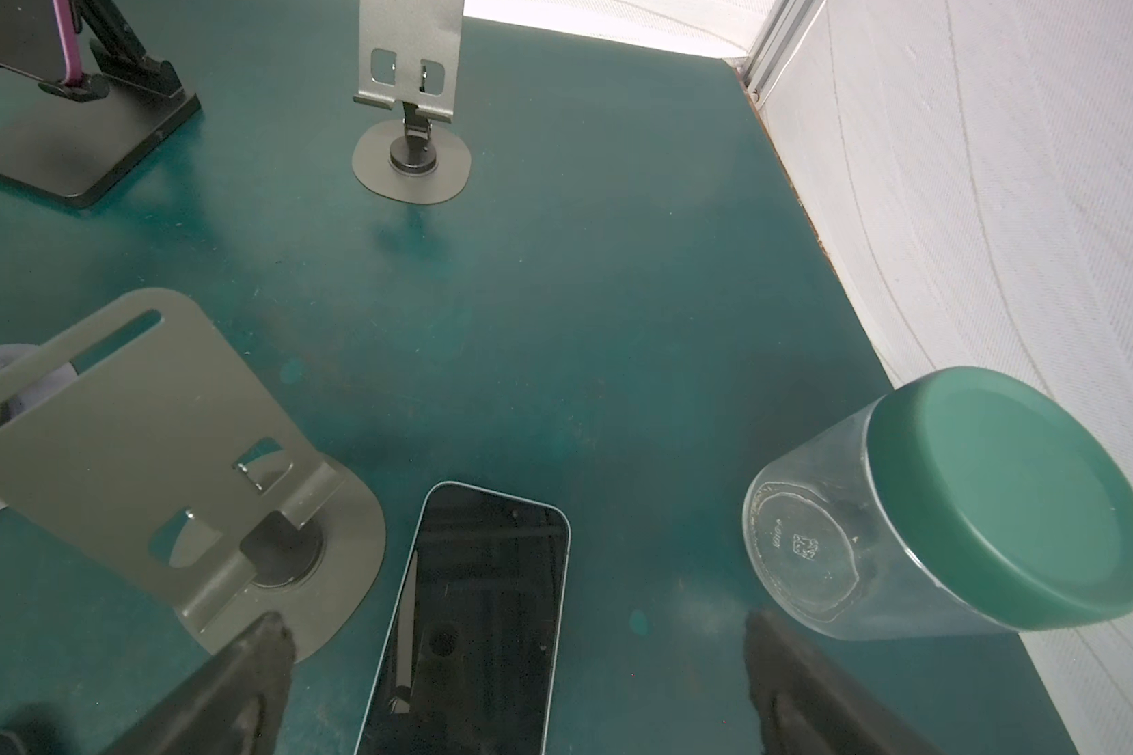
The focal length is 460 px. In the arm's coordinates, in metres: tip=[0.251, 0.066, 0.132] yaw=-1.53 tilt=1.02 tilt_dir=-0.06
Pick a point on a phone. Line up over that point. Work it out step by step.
Phone: at (453, 731)
Going straight down, the gripper lands at: (467, 656)
Gap right in the picture ≈ -0.005 m
Gap up in the picture ≈ -0.024 m
Picture right, in the arm's axes = (cos(yaw), sin(yaw)) = (cos(-1.53), sin(-1.53)) = (0.041, -0.999)
Picture up, in the arm's axes = (-sin(yaw), cos(yaw)) = (0.999, 0.041)
Move = gap right * picture right + gap up * picture up = -0.005 * (0.041, -0.999) + (-0.024) * (0.999, 0.041) = (-0.024, 0.004) m
New position = tip + move = (0.251, 0.066) + (-0.024, 0.004) = (0.227, 0.070) m
Distance to move = sqrt((-0.024)^2 + 0.004^2) = 0.024 m
Lined up already (within 0.02 m)? 0.024 >= 0.02, so no
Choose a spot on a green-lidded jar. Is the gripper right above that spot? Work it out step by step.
Green-lidded jar: at (954, 514)
Going straight down, the gripper lands at: (467, 656)
Gap right in the picture ≈ 0.142 m
Gap up in the picture ≈ 0.032 m
Picture right, in the arm's axes = (cos(yaw), sin(yaw)) = (cos(-1.53), sin(-1.53)) = (0.041, -0.999)
Picture up, in the arm's axes = (-sin(yaw), cos(yaw)) = (0.999, 0.041)
Move = gap right * picture right + gap up * picture up = 0.142 * (0.041, -0.999) + 0.032 * (0.999, 0.041) = (0.038, -0.141) m
New position = tip + move = (0.251, 0.066) + (0.038, -0.141) = (0.289, -0.075) m
Distance to move = sqrt(0.038^2 + (-0.141)^2) = 0.146 m
Lined up (within 0.02 m)? 0.146 >= 0.02, so no
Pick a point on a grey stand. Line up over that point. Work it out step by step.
Grey stand: at (125, 460)
Going straight down, the gripper lands at: (467, 656)
Gap right in the picture ≈ -0.099 m
Gap up in the picture ≈ 0.040 m
Picture right, in the arm's axes = (cos(yaw), sin(yaw)) = (cos(-1.53), sin(-1.53)) = (0.041, -0.999)
Picture up, in the arm's axes = (-sin(yaw), cos(yaw)) = (0.999, 0.041)
Move = gap right * picture right + gap up * picture up = -0.099 * (0.041, -0.999) + 0.040 * (0.999, 0.041) = (0.036, 0.101) m
New position = tip + move = (0.251, 0.066) + (0.036, 0.101) = (0.287, 0.167) m
Distance to move = sqrt(0.036^2 + 0.101^2) = 0.107 m
Lined up already (within 0.02 m)? 0.107 >= 0.02, so no
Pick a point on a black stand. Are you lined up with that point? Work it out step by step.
Black stand: at (70, 147)
Going straight down, the gripper lands at: (467, 656)
Gap right in the picture ≈ -0.253 m
Gap up in the picture ≈ 0.253 m
Picture right, in the arm's axes = (cos(yaw), sin(yaw)) = (cos(-1.53), sin(-1.53)) = (0.041, -0.999)
Picture up, in the arm's axes = (-sin(yaw), cos(yaw)) = (0.999, 0.041)
Move = gap right * picture right + gap up * picture up = -0.253 * (0.041, -0.999) + 0.253 * (0.999, 0.041) = (0.242, 0.263) m
New position = tip + move = (0.251, 0.066) + (0.242, 0.263) = (0.493, 0.329) m
Distance to move = sqrt(0.242^2 + 0.263^2) = 0.357 m
Lined up (within 0.02 m)? 0.357 >= 0.02, so no
